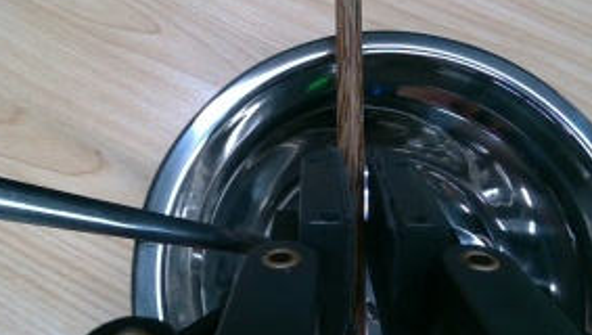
Work out how far the point at x=99, y=287 is from the dark metal stick at x=3, y=197. (in metres) Leave out the unit.
Answer:
0.074
How far is the point at x=331, y=229 from the point at x=155, y=212, in metres? Leave out the unit.
Answer:
0.059
Compute the depth difference, the point at x=141, y=26 minus the dark metal stick at x=3, y=197. (in metres) Leave out the unit.
Answer:
0.106
